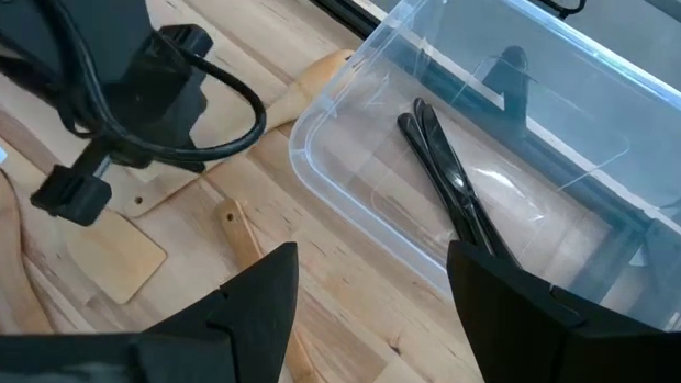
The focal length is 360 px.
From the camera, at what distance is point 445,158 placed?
36.0 cm

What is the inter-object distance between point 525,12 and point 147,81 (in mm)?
251

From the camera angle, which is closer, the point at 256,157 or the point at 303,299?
the point at 303,299

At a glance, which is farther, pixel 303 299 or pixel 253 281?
pixel 303 299

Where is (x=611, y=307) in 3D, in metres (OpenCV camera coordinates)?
(0.248, 0.107, 0.319)

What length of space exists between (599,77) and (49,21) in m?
0.314

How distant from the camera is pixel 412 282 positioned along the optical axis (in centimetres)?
34.2

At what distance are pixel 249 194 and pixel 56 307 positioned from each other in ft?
0.717

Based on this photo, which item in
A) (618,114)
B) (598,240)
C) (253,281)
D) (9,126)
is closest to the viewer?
(253,281)

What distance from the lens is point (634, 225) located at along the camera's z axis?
1.062 ft

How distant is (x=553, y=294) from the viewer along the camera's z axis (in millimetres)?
70

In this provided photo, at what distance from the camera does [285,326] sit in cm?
8.8

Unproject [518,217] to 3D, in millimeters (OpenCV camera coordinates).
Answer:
(177, 26, 349)

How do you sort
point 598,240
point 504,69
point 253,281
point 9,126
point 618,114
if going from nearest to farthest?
point 253,281, point 618,114, point 504,69, point 598,240, point 9,126

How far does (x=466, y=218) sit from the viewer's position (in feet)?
1.133

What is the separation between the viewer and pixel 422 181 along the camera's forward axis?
36.3 cm

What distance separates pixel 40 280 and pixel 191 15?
32.7 cm

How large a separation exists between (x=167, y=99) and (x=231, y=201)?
151 mm

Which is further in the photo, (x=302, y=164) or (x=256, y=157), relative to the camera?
(x=256, y=157)

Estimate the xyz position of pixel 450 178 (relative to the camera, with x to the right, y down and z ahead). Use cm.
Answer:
(11.1, -1.3, 35.5)

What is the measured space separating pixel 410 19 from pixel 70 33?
0.632 feet

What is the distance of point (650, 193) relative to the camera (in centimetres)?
29.3

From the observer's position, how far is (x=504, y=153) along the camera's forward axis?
14.33 inches
